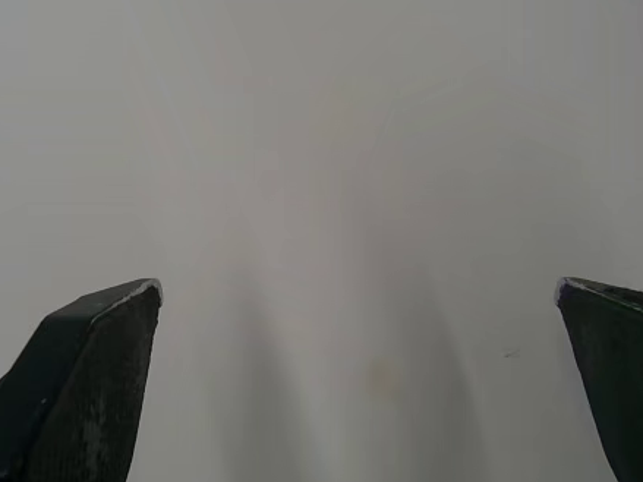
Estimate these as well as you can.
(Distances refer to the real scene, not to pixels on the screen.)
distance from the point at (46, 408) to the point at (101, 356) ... 1.3cm
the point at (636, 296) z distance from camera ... 8.5cm
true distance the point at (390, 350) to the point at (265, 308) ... 3.3cm
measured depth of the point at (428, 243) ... 14.5cm
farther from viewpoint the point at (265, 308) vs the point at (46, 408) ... the point at (265, 308)
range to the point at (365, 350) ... 14.1cm
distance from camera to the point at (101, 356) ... 7.3cm
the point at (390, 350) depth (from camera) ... 14.0cm
